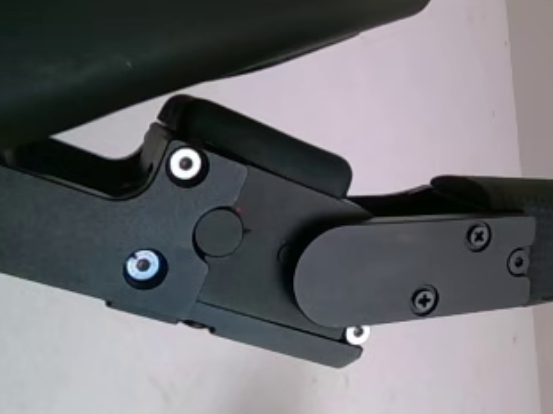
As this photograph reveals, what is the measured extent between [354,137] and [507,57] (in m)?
0.233

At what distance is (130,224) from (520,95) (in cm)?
46.7

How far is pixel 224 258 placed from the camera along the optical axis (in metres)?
0.083

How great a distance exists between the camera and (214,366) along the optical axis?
0.771ft

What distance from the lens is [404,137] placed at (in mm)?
349

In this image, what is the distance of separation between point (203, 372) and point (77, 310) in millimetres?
55

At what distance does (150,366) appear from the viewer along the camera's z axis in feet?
0.694

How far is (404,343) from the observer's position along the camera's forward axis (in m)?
0.353

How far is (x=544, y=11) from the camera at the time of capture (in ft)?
1.533

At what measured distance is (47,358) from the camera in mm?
183

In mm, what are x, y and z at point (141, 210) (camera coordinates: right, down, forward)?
(-14, 0, 78)

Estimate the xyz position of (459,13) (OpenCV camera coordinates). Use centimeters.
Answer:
(11.1, -11.8, 40.7)

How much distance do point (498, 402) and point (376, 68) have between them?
0.274 meters

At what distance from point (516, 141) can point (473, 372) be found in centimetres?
17.7

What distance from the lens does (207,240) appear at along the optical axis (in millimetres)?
81

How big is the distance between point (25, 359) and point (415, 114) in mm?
240

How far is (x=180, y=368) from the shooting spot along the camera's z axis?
222 mm

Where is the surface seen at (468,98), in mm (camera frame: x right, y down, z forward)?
(119, -67, 420)
